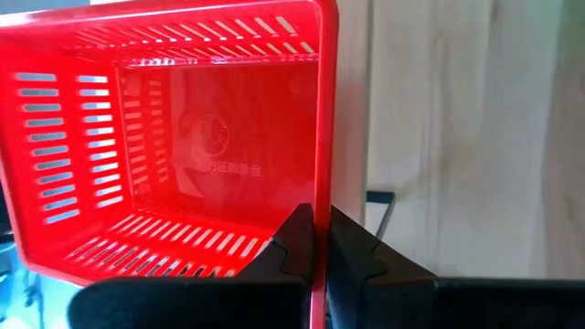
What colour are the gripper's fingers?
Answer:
Black
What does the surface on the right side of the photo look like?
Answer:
It is a pale surface that looks like light wood.
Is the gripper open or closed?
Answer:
The gripper looks closed, or nearly so, with its fingers on either side of a thin edge.
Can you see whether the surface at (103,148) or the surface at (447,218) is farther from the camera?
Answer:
The surface at (447,218).
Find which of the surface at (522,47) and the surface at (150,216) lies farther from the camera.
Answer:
The surface at (522,47).
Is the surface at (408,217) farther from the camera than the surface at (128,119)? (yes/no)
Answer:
Yes.
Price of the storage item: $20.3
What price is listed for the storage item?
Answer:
$20.3
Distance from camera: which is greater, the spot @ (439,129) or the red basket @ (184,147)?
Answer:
The spot @ (439,129).
